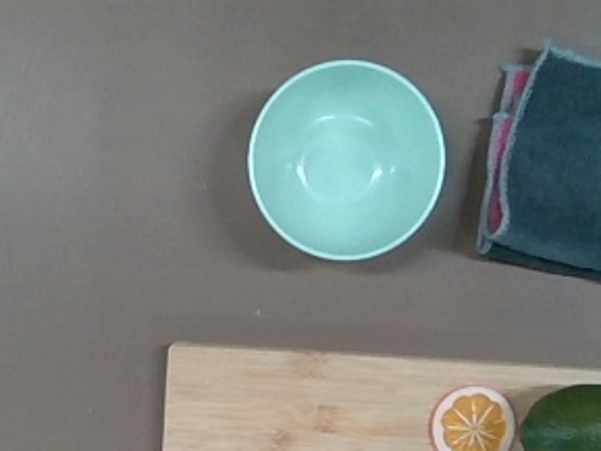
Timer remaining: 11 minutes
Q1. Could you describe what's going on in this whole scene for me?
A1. A pale mint-green bowl sits on a plain brownish-grey surface, with folded dark cloths showing some pink to its right. Below it is a light wooden board holding a round orange-slice-like piece and a dark green, rounded fruit-like object that is partly cut off by the edge of the view.

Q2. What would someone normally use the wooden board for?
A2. Cutting and preparing food

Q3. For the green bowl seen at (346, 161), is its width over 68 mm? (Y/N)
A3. Y

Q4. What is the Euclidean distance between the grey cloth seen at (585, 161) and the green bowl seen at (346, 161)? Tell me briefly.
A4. approx 156 mm

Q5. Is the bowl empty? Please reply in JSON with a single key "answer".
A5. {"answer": "yes"}

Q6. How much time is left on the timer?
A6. 11 minutes

